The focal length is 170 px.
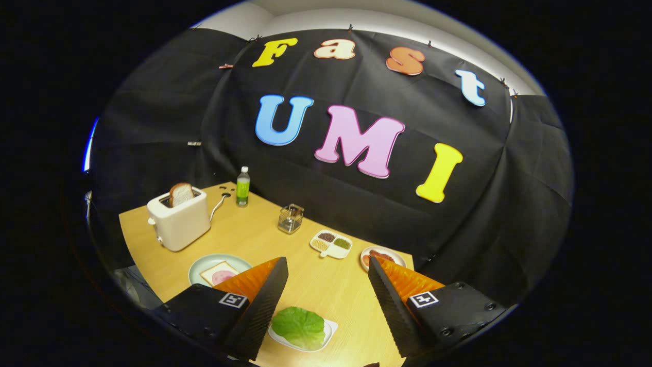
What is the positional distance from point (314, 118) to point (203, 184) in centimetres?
94.1

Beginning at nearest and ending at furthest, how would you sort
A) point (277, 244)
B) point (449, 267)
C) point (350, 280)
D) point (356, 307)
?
1. point (356, 307)
2. point (350, 280)
3. point (277, 244)
4. point (449, 267)

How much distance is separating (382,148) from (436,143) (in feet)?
0.819

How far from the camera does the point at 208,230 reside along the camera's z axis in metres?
0.475

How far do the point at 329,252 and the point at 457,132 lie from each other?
80.3cm

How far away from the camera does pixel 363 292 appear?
0.395 m

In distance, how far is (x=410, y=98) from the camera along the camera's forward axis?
0.589 m

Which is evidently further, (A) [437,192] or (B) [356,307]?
(A) [437,192]

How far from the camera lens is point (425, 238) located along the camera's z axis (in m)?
0.700

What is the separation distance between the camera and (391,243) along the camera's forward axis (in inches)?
29.63

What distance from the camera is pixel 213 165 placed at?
3.172 ft

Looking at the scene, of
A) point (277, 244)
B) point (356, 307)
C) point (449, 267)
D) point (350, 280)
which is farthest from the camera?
point (449, 267)

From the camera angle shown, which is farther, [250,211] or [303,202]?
[303,202]

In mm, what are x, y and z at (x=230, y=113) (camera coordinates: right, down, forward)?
(-612, -517, 867)

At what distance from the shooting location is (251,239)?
534 millimetres

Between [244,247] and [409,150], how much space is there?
0.763m

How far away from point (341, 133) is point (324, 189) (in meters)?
0.304

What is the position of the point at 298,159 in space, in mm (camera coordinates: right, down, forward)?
(-130, -132, 795)

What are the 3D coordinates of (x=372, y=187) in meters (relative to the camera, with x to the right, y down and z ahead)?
(0.202, 0.018, 0.722)

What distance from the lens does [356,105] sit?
66.7 cm

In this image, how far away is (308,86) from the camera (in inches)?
27.79

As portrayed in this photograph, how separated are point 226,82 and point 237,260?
1261 mm
